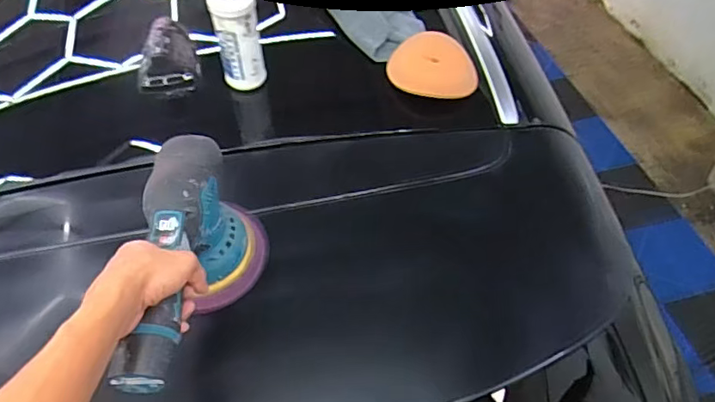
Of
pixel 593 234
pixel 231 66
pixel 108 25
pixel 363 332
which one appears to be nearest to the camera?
pixel 363 332

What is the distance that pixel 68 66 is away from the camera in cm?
200.6

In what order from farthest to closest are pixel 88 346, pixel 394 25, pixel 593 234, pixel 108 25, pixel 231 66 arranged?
1. pixel 108 25
2. pixel 394 25
3. pixel 231 66
4. pixel 593 234
5. pixel 88 346

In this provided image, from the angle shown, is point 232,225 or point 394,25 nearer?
point 232,225

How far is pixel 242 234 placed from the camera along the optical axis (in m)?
0.621

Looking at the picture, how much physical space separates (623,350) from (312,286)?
0.540 metres

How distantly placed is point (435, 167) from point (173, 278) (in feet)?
1.322

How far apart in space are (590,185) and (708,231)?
2100 millimetres

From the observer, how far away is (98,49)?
2.173 metres

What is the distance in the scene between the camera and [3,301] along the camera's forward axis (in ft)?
4.011

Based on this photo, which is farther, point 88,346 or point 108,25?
point 108,25

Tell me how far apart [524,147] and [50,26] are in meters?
1.996

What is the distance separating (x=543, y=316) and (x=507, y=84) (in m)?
0.401

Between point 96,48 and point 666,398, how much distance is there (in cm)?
224.2

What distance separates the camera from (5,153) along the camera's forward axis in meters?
1.902

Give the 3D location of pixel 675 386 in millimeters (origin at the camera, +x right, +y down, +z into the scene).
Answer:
(543, 318, 910)

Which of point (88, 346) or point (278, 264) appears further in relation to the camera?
point (278, 264)

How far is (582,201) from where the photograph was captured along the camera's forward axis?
0.731 m

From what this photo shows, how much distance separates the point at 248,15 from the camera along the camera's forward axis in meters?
0.718

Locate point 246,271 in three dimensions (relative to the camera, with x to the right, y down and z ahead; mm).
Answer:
(-132, 84, 632)

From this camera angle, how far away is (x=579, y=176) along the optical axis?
76.7cm

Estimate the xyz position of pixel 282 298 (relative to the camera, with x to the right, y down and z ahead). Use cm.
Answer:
(-9.0, 11.7, 63.8)

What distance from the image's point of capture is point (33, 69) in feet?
6.570
